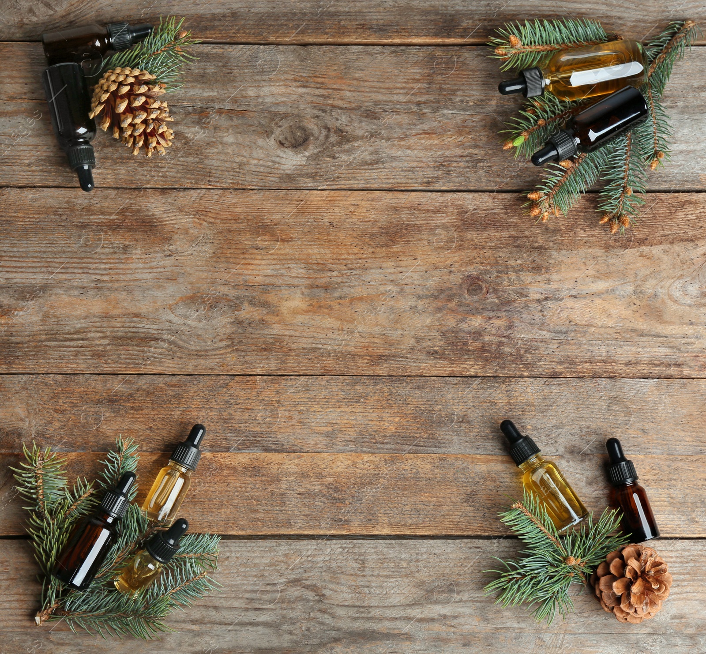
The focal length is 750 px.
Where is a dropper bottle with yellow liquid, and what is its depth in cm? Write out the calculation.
Position in the image: (543, 479)
Endpoints: (503, 422), (576, 523)
Apparent size = √((576 - 503)² + (523 - 422)²) = 125 px
Physical size ≈ 10.1 cm
Distance from the camera = focal length × physical size / apparent size = 750 × 10.1 / 125 = 60.6 cm
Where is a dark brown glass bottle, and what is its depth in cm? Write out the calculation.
Position in the image: (595, 125)
Endpoints: (533, 162), (643, 97)
Apparent size = √((643 - 533)² + (162 - 97)²) = 128 px
Physical size ≈ 10.0 cm
Distance from the camera = focal length × physical size / apparent size = 750 × 10.0 / 128 = 58.6 cm
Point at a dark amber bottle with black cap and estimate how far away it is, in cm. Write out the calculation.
Position in the image: (71, 117)
Endpoints: (58, 63), (88, 189)
Apparent size = √((88 - 58)² + (189 - 63)²) = 130 px
Physical size ≈ 10.0 cm
Distance from the camera = focal length × physical size / apparent size = 750 × 10.0 / 130 = 57.7 cm
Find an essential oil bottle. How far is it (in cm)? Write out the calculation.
Position in the image: (584, 71)
Endpoints: (497, 90), (646, 58)
Apparent size = √((646 - 497)² + (90 - 58)²) = 152 px
Physical size ≈ 11.9 cm
Distance from the camera = focal length × physical size / apparent size = 750 × 11.9 / 152 = 58.7 cm
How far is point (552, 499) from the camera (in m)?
0.60
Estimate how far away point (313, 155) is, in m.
0.61
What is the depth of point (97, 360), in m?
0.60
